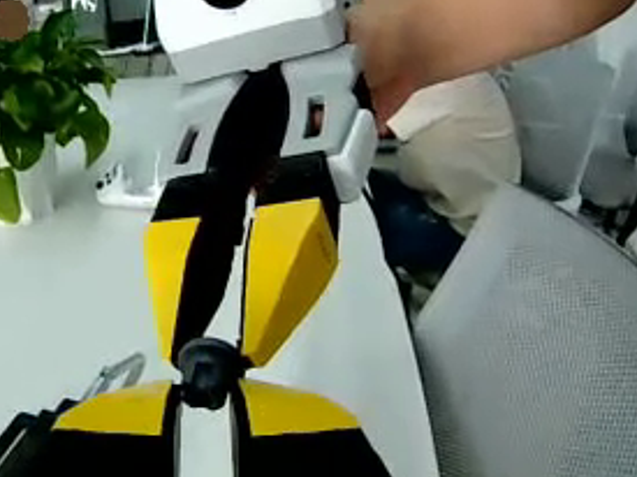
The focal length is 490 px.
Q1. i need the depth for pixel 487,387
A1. 13.8 inches from the camera.

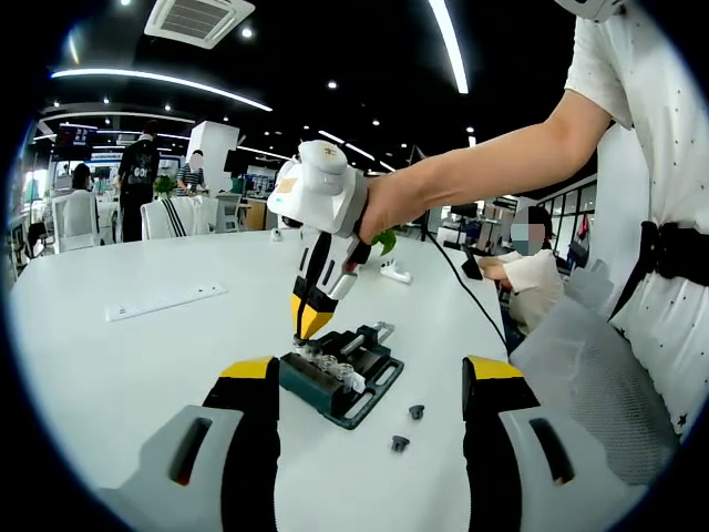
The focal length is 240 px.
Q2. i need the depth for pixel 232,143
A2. 174.6 inches from the camera.

